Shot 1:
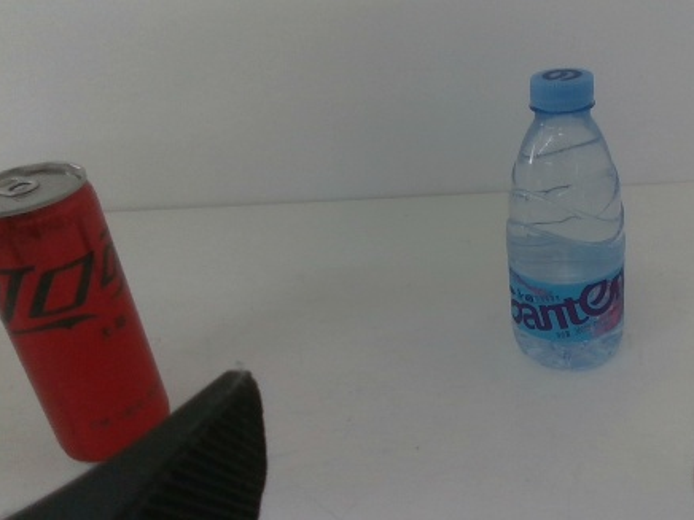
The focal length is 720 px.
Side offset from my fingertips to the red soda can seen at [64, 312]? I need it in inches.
left: 7.0
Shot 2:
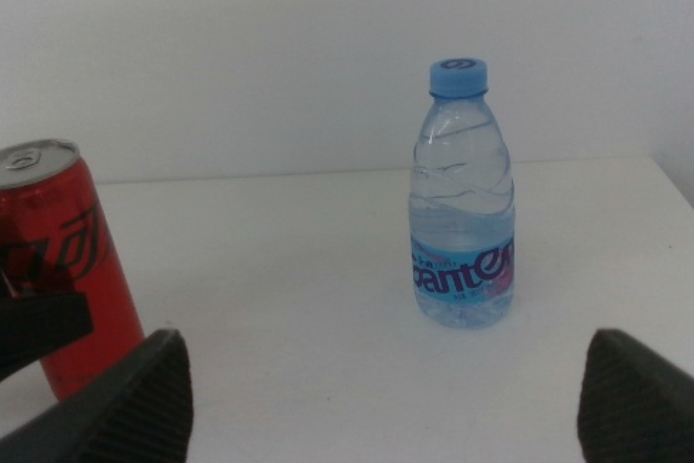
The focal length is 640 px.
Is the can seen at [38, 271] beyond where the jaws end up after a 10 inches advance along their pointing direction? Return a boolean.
False
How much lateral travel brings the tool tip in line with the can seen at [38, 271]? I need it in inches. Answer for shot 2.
left: 5.8
